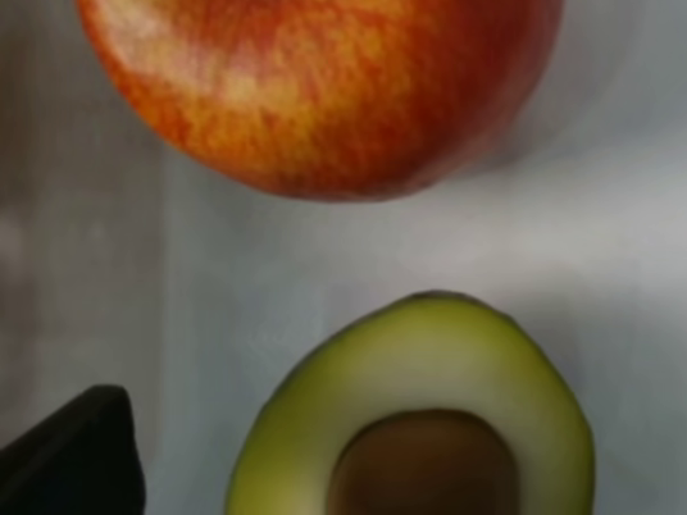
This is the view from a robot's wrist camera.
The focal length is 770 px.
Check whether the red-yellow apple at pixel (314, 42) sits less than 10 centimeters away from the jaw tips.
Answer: yes
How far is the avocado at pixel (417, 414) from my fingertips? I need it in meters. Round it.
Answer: 0.01 meters
